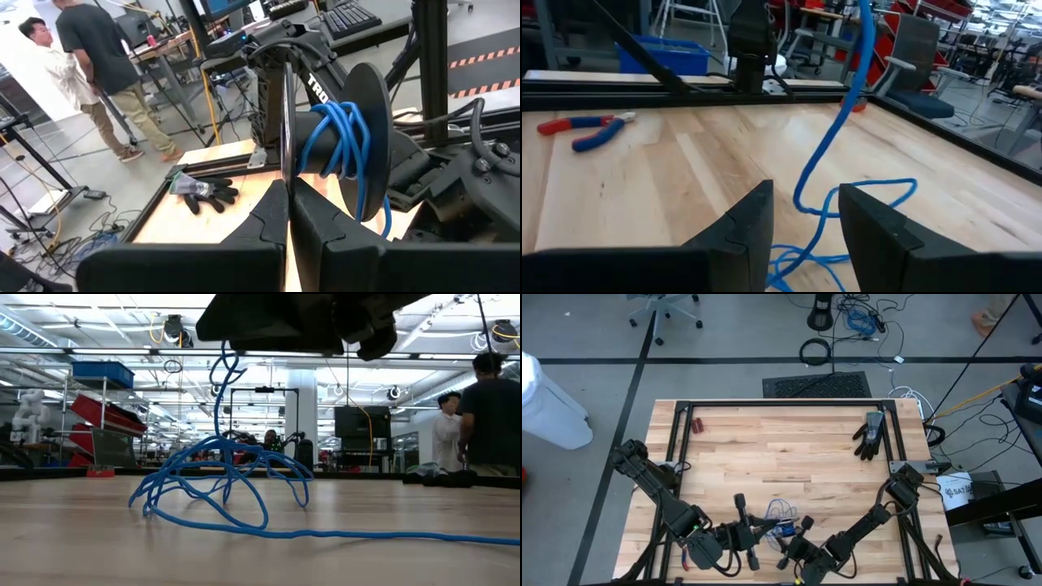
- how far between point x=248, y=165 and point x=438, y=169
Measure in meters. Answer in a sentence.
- Taking depth into account, point x=248, y=165 and point x=438, y=169 are 0.51 m apart.
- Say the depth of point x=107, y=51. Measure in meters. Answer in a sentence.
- Along the camera's viewing axis, point x=107, y=51 is 2.01 m out.
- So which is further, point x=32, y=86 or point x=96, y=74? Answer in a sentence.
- Of point x=32, y=86 and point x=96, y=74, the more distant from the viewpoint is point x=32, y=86.
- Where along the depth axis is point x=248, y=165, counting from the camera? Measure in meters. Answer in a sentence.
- Point x=248, y=165 appears at a camera distance of 0.74 m.
